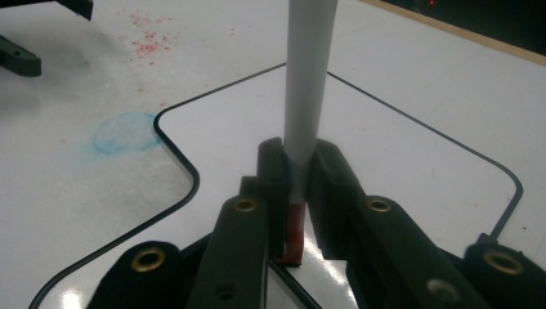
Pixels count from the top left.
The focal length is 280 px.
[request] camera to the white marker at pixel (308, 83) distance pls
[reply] 7.4 centimetres.
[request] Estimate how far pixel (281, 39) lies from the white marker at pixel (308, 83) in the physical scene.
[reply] 26.5 centimetres.
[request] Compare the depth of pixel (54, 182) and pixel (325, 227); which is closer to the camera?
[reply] Pixel (325, 227).
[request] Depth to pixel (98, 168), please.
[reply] 17.0 centimetres.
